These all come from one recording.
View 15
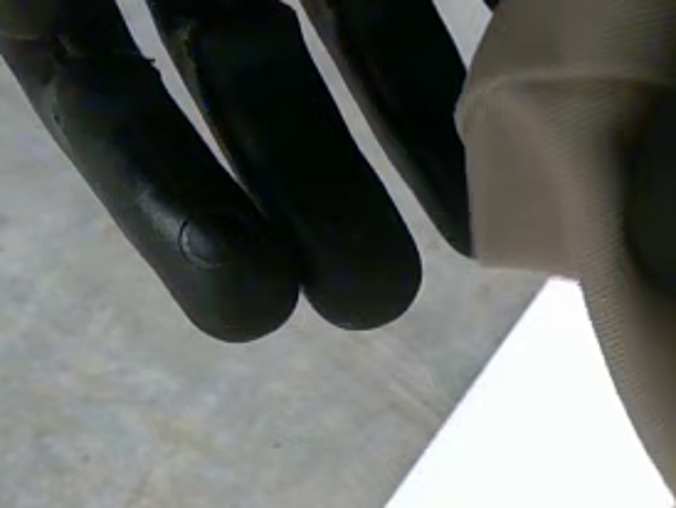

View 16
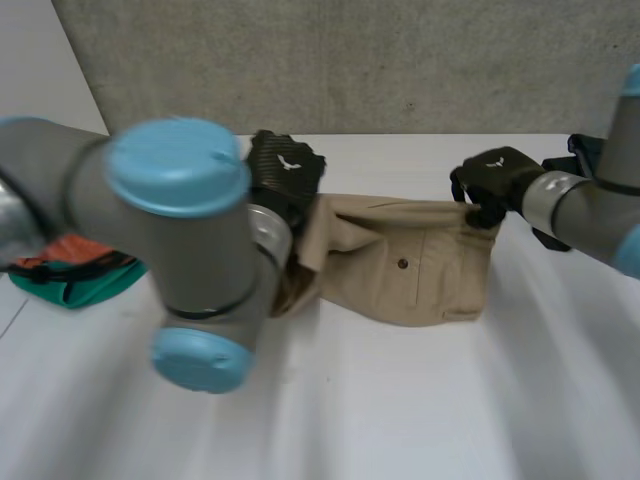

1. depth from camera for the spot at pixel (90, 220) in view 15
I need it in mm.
630 millimeters
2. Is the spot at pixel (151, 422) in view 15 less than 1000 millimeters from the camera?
yes
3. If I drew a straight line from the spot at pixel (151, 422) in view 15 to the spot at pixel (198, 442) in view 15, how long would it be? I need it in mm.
33 millimeters
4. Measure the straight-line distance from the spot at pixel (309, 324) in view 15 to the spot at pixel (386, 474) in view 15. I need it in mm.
120 millimeters
